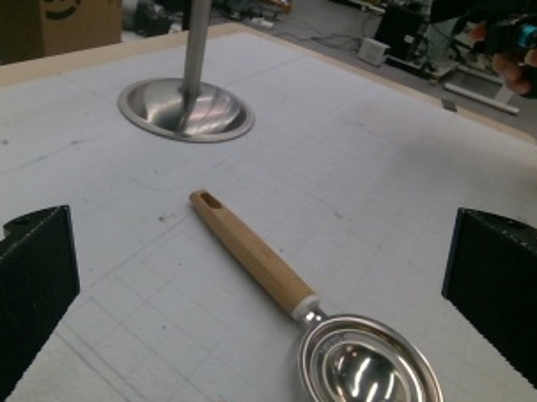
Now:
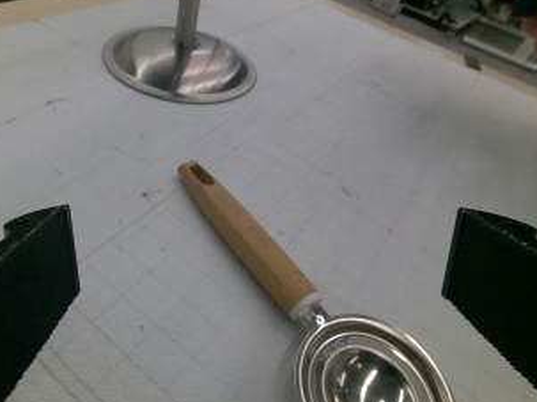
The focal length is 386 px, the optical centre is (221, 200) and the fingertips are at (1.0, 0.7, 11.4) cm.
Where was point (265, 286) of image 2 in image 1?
[269, 291]
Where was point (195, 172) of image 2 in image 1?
[205, 198]
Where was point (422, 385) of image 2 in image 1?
[409, 373]
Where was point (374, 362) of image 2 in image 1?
[368, 352]
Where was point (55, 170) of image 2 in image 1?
[83, 199]
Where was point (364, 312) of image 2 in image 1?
[358, 312]
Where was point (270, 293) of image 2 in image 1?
[274, 297]
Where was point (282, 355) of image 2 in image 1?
[287, 350]
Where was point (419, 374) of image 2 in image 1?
[407, 364]
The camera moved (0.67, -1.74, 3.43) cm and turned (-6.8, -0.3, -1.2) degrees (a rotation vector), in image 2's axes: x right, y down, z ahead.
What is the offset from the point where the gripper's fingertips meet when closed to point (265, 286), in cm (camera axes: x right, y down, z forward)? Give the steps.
Same point in image 1: (269, 291)
Lens distortion: small
Corrected for the turn = (269, 291) rotated by (6.8, 0.3, 1.2) degrees = (269, 245)
Disparity in y = 245 - 286 = -41 px
Pixels from centre = 245 - 200 = 45 px
Depth = (focal length * move down - pixels from centre * move ahead) / disparity = (386 * (-1.74) - 45 * 3.43) / (-41) = (-671.64 - 154.35) / (-41) = -825.99 / (-41) = 20.1 cm
Right of the camera = (x - centre x) * depth / focal length = (265 - 221) * 20.1 / 386 = 2.3 cm
Down from the camera = (y - centre y) * depth / focal length = (286 - 200) * 20.1 / 386 = 4.5 cm
Offset = (right, down, depth) - fingertips = (2.3, 4.5, 20.1) - (1.0, 0.7, 11.4) = (1.3, 3.8, 8.7) cm
Is that point where the fingertips would close? no
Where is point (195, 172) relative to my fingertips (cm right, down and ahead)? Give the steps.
Same point in image 1: (205, 198)
Lens distortion: small
Corrected for the turn = (205, 198) rotated by (6.8, 0.3, 1.2) degrees = (207, 152)
Disparity in y = 152 - 172 = -20 px
Pixels from centre = 152 - 200 = -48 px
Depth = (focal length * move down - pixels from centre * move ahead) / disparity = (386 * (-1.74) - (-48) * 3.43) / (-20) = (-671.64 - (-164.64)) / (-20) = -507 / (-20) = 25.4 cm
Right of the camera = (x - centre x) * depth / focal length = (195 - 221) * 25.4 / 386 = -1.7 cm
Down from the camera = (y - centre y) * depth / focal length = (172 - 200) * 25.4 / 386 = -1.8 cm
Offset = (right, down, depth) - fingertips = (-1.7, -1.8, 25.4) - (1.0, 0.7, 11.4) = (-2.7, -2.5, 14.0) cm
Is that point where the fingertips would close? no
